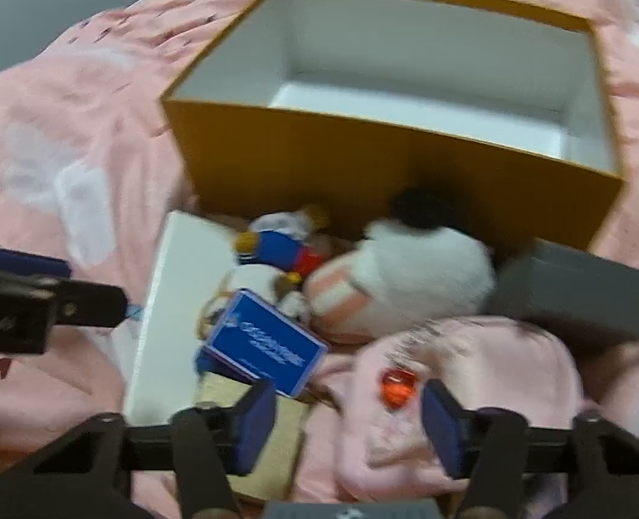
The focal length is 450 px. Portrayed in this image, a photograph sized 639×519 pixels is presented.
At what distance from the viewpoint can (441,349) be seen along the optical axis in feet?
0.70

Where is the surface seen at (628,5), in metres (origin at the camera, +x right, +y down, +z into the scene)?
(0.436, -0.378, 0.468)

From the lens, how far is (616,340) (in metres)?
0.20

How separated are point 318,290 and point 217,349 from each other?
0.249 feet

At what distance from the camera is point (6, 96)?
326mm

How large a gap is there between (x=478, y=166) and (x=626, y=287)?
111mm

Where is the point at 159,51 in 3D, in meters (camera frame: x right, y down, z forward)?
(-0.218, -0.280, 0.544)

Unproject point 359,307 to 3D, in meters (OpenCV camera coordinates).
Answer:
(0.024, 0.028, 0.268)

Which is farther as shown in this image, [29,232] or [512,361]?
[29,232]

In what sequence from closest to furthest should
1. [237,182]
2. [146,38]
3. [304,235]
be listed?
[304,235] → [237,182] → [146,38]

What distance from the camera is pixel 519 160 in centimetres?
23.8

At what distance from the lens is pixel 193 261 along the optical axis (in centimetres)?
29.9

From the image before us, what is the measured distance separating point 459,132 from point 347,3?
6.74 inches

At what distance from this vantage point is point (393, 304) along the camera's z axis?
0.26 m

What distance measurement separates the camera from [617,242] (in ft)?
0.87

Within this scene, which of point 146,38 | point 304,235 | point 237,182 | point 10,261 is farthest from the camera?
point 146,38

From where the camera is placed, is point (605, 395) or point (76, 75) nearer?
point (605, 395)

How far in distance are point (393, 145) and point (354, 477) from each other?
0.617ft

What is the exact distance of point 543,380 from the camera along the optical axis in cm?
17.9

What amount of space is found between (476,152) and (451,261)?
6.5 cm

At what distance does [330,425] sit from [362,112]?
0.30 metres

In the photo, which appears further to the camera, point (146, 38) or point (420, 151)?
point (146, 38)

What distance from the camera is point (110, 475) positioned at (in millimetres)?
64
